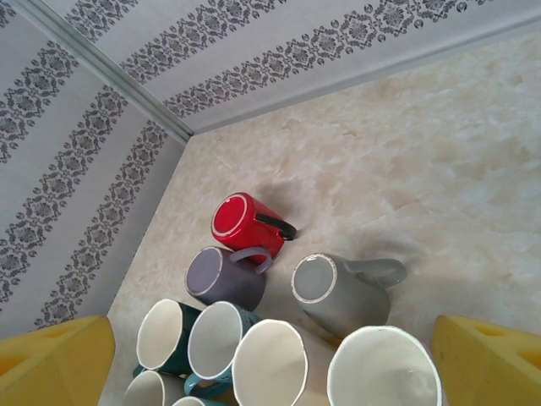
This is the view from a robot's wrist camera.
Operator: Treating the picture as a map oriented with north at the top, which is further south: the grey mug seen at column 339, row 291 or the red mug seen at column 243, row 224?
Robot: the grey mug
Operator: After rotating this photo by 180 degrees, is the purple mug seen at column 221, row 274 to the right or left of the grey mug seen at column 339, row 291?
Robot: right
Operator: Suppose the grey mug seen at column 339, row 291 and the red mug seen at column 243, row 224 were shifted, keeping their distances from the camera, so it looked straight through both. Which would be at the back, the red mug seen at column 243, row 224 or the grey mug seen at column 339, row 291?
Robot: the red mug
